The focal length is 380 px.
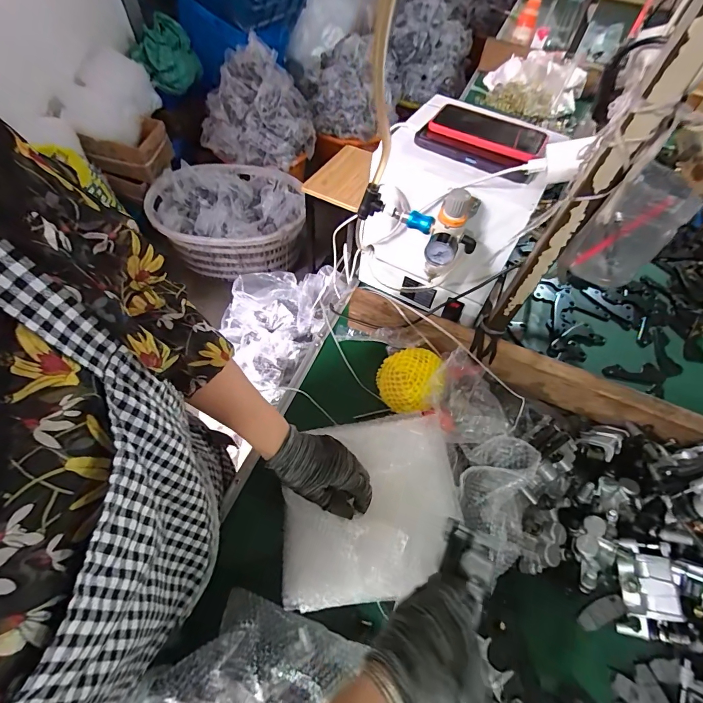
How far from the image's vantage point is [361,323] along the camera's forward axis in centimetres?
65.4

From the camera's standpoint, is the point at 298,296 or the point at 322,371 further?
the point at 298,296

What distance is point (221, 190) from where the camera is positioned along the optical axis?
5.132ft

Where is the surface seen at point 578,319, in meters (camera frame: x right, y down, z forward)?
(0.448, -0.064, 0.746)

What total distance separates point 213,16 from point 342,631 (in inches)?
104.10

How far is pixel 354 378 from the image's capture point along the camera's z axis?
0.642 metres

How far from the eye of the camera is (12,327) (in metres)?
0.188

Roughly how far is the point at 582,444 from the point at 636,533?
0.426 feet

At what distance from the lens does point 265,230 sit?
1.560 meters

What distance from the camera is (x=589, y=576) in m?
0.472

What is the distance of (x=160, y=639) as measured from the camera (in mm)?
307

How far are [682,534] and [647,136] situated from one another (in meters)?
0.482

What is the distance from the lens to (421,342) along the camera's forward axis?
595 millimetres

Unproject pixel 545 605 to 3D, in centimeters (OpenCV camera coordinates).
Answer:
(25.1, 32.9, 48.9)

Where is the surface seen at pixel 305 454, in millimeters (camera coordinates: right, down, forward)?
(-52, 117, 427)

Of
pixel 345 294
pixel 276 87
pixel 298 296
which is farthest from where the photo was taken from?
pixel 276 87

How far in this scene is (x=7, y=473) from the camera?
17.8cm

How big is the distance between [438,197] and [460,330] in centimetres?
20.3

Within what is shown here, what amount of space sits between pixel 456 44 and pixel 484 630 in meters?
2.394

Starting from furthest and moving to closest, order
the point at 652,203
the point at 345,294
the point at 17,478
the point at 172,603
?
the point at 345,294, the point at 652,203, the point at 172,603, the point at 17,478

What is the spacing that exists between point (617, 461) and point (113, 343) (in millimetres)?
661

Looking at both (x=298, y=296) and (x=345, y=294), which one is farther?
(x=298, y=296)

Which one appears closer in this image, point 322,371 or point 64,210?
point 64,210
